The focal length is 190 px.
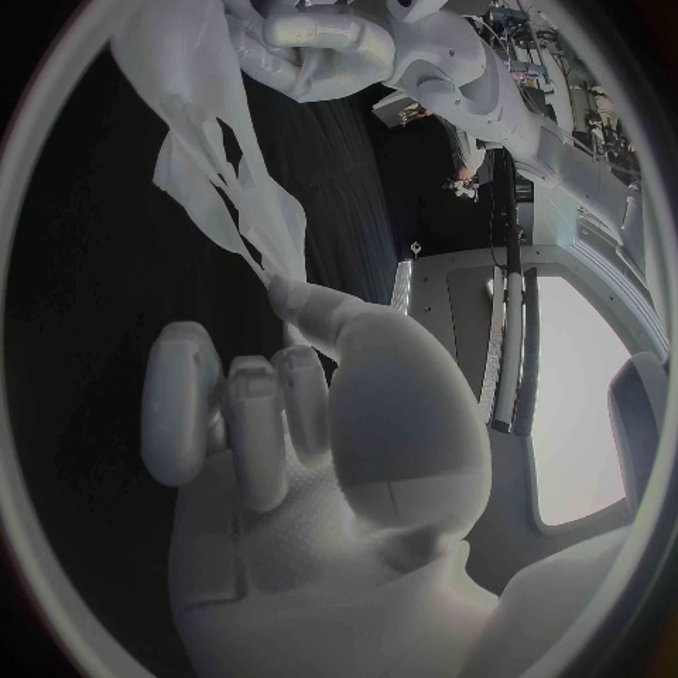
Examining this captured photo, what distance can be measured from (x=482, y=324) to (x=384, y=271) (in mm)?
1154

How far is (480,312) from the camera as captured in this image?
1.664 m

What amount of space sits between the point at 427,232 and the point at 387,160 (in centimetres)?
104.3

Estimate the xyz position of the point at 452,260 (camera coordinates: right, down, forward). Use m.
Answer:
(1.786, -0.935, 2.432)

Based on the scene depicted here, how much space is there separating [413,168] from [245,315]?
2678mm

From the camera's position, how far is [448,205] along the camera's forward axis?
2.168 metres

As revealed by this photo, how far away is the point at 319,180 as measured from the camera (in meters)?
0.966

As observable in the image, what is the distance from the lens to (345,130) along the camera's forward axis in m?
1.301

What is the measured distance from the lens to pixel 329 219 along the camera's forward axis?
104.9 centimetres

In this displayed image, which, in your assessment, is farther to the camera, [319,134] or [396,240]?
[396,240]

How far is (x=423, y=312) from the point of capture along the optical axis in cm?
202.3

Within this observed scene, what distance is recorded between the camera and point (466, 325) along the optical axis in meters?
1.654

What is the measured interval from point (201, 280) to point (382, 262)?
1857 mm

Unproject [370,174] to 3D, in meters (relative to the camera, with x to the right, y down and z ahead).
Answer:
(0.428, -1.512, 1.856)

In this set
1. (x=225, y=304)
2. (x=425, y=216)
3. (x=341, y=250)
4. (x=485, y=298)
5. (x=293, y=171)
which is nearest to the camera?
(x=225, y=304)

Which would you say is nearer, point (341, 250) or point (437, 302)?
point (341, 250)

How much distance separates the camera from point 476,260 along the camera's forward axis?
2.206 metres

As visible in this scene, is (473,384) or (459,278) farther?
(459,278)

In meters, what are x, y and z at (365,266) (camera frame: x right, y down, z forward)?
(0.261, -0.478, 1.515)

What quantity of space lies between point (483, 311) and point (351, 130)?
6.591ft

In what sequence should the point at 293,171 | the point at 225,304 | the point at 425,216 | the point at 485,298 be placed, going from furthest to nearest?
the point at 425,216 > the point at 485,298 > the point at 293,171 > the point at 225,304

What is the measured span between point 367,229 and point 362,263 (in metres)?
0.375

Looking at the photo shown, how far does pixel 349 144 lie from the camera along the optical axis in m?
1.366
